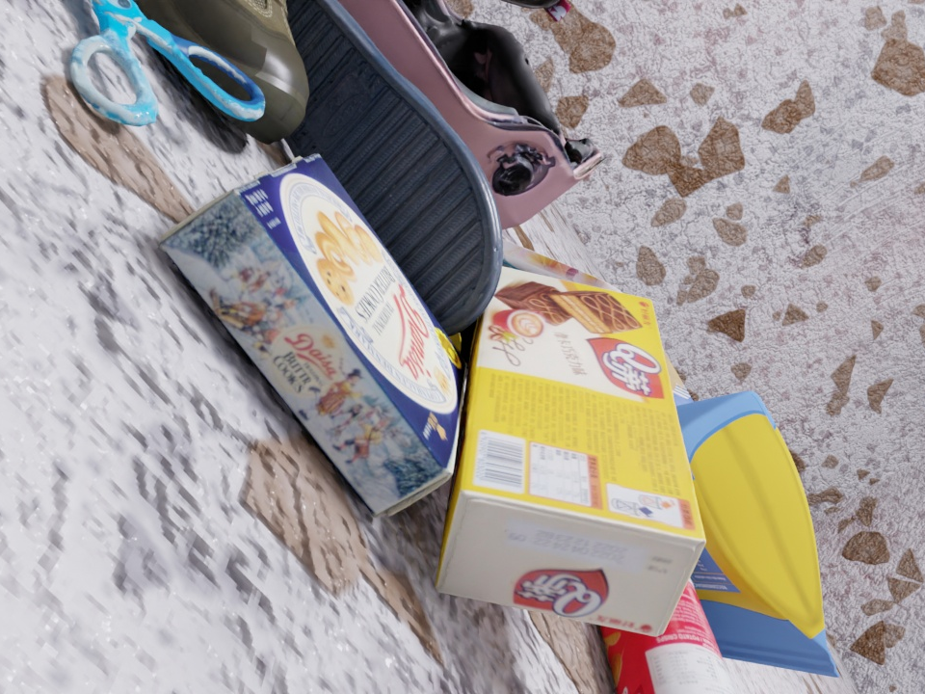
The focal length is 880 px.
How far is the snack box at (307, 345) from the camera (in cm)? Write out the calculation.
Edges: (224, 194), (449, 478)
Physical size ≈ 17.0 cm
Apparent size = √((449 − 224)² + (478 − 194)²) = 362 px
Depth = focal length × physical size ÷ apparent size = 880 × 17.0 ÷ 362 = 41.3 cm
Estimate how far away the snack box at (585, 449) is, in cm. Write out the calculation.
Edges: (613, 290), (562, 617)
Physical size ≈ 17.8 cm
Apparent size = √((613 − 562)² + (617 − 290)²) = 331 px
Depth = focal length × physical size ÷ apparent size = 880 × 17.8 ÷ 331 = 47.3 cm
